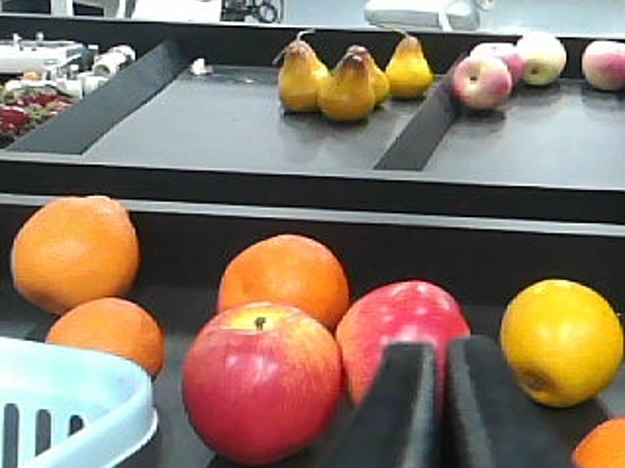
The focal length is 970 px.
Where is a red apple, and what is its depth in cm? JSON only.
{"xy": [263, 374], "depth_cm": 55.8}
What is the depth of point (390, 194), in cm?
89.5
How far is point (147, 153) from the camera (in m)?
1.166
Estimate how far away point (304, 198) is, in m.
0.903
